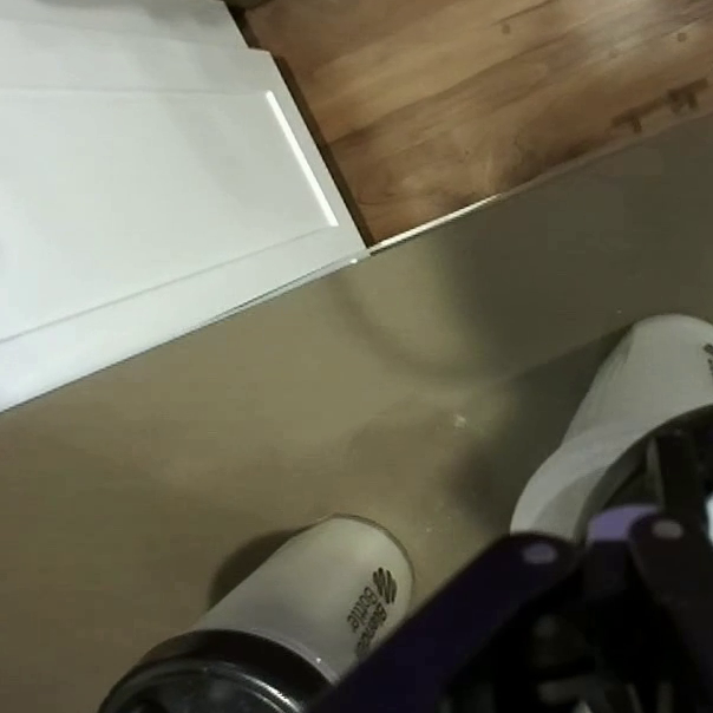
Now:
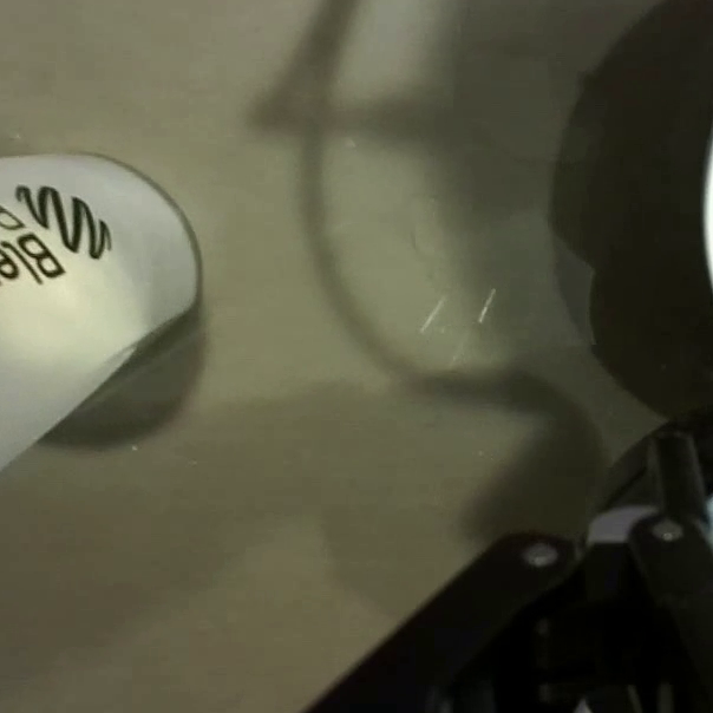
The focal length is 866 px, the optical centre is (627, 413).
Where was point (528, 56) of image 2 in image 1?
out of view
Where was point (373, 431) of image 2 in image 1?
out of view
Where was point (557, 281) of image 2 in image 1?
out of view
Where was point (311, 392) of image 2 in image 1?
out of view
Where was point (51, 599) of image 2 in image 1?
hidden
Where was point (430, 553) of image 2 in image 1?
out of view
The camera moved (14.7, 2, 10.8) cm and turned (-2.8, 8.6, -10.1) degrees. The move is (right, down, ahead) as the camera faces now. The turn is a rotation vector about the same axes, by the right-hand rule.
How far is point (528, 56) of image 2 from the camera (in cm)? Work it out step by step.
Same point in image 1: out of view, so can't triangulate
Depth: about 28.0 cm
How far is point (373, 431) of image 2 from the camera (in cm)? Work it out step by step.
Same point in image 1: out of view, so can't triangulate
Depth: about 33.1 cm
